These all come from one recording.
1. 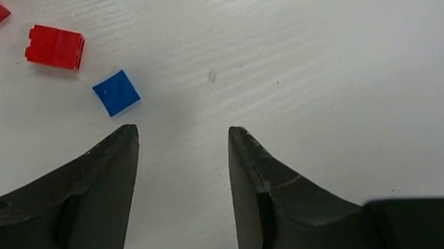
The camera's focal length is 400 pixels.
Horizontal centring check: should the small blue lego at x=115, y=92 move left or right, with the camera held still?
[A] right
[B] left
[A] right

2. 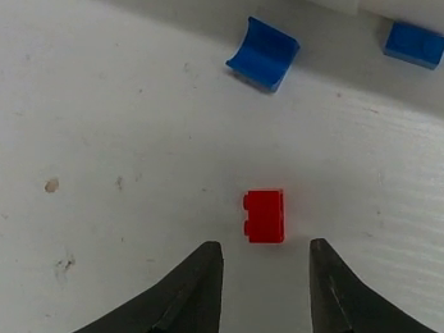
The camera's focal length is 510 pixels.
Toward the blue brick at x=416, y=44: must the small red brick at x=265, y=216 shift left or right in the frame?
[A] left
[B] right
[B] right

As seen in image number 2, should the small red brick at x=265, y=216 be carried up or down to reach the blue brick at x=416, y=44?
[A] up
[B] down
[A] up

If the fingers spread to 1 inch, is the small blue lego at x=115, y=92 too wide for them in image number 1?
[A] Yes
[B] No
[B] No

